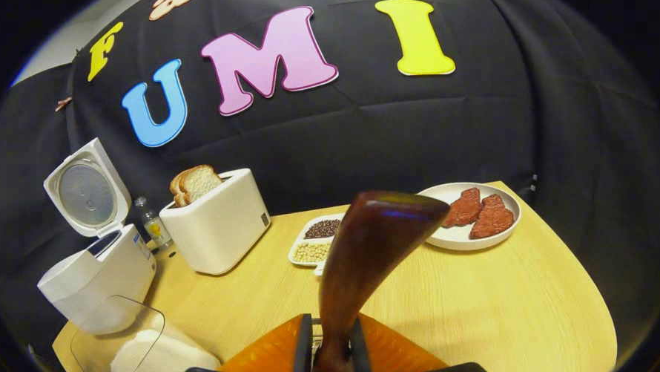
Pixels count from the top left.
Operator: Who's closer to the camera, the white toaster at 219,224 or the small bottle at 155,224?
Robot: The white toaster
Operator: How far is the bench at 490,302 from me, looking through this camera? [centimeters]
Robot: ~18.4 cm
Operator: At what distance from the camera does pixel 155,104 appear? [centimeters]
Robot: ~60.0 cm
Operator: Can you measure pixel 212,318 to the small bottle at 155,224? [centimeters]
Robot: ~45.7 cm
Operator: Pixel 451,250 — depth? [centimeters]
Robot: ~28.9 cm
Operator: how far away is the bench at 490,302 from the white toaster at 219,224
[centimeters]
Robot: ~43.2 cm
Operator: Which of pixel 157,112 and pixel 465,338 is at the greater distance from the camera?
Robot: Pixel 157,112
